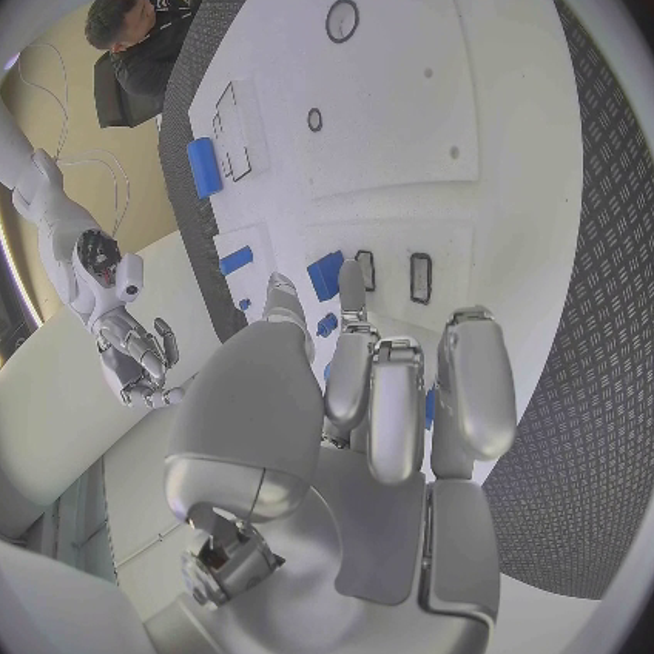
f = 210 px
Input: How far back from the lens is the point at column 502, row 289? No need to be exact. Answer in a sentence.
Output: Seen from the camera, the point at column 502, row 289 lies at a depth of 0.08 meters.
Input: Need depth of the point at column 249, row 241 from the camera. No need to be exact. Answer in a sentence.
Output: Measured from the camera, the point at column 249, row 241 is 0.21 meters away.
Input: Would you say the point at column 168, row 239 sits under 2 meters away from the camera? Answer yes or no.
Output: Yes
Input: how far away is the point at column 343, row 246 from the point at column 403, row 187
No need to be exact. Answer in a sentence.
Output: The point at column 403, row 187 and the point at column 343, row 246 are 0.05 meters apart.
